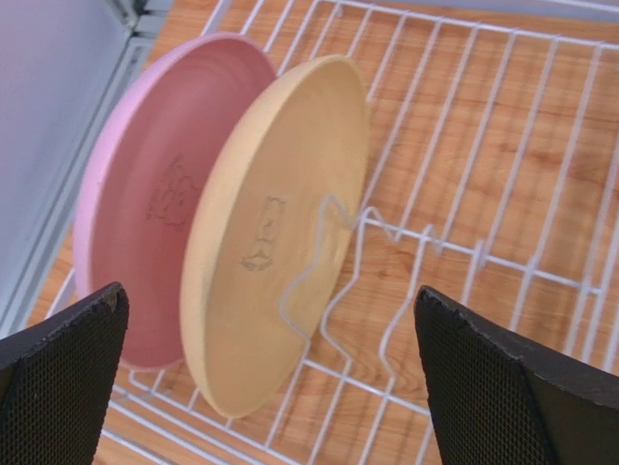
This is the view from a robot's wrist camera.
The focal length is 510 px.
For the fingers to line up with the pink plate at (158, 200), the hand should shift 0.058 m to the left.
The axial distance from the jaws to the pink plate at (158, 200) is 0.097 m.
